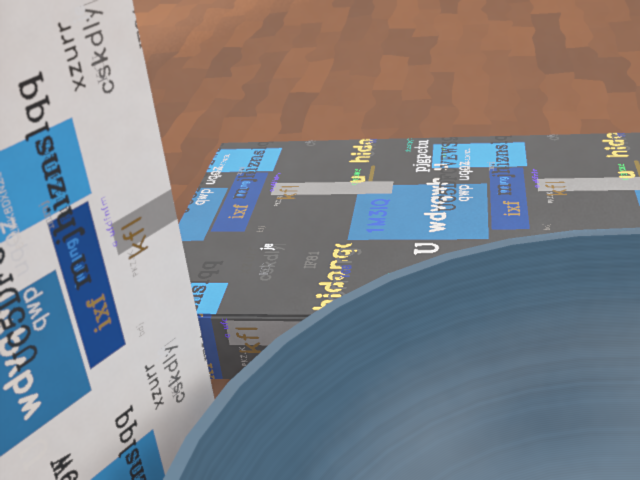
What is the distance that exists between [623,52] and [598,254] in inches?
12.31

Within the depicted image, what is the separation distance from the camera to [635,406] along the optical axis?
0.227 meters

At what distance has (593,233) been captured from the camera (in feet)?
0.732

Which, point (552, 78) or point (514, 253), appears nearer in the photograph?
point (514, 253)

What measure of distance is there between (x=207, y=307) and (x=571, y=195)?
0.136 meters

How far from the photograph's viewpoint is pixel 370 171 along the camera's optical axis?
350 mm

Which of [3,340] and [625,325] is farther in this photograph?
[625,325]

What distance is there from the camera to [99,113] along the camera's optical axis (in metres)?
0.154

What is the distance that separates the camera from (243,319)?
0.276 meters

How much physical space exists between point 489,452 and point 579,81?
29.7 cm

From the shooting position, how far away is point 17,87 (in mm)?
140

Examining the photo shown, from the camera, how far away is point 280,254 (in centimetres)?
30.4

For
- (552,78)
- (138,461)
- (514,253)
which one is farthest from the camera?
(552,78)

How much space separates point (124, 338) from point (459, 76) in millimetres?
357

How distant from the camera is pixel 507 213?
313 millimetres

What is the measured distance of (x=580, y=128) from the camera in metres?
0.423

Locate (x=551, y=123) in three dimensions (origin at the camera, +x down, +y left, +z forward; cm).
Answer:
(-5.6, -11.2, 43.0)

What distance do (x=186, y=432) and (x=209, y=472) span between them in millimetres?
21

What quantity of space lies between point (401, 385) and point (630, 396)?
6.0cm

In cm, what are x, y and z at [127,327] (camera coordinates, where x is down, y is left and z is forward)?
(1.7, 3.7, 17.3)

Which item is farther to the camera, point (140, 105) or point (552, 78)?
point (552, 78)

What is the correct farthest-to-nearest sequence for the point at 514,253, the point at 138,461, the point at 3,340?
1. the point at 514,253
2. the point at 138,461
3. the point at 3,340

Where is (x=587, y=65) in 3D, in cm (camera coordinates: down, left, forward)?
(-9.6, -14.7, 48.8)
